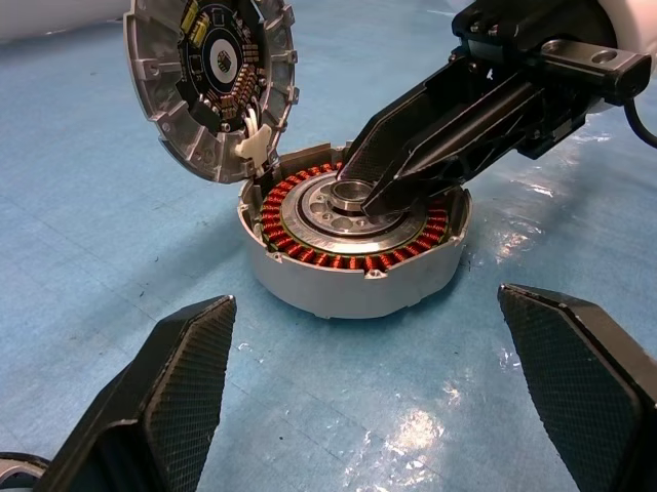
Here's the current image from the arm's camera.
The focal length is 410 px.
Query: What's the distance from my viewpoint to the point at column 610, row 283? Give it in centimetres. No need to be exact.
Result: 17 cm
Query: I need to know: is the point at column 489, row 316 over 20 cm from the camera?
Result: No
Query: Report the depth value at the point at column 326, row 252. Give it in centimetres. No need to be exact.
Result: 14 cm
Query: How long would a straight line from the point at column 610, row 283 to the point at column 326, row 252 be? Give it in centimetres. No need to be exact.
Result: 12 cm
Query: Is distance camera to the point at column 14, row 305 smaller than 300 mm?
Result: Yes
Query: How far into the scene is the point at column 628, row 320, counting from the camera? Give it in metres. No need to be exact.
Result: 0.16 m
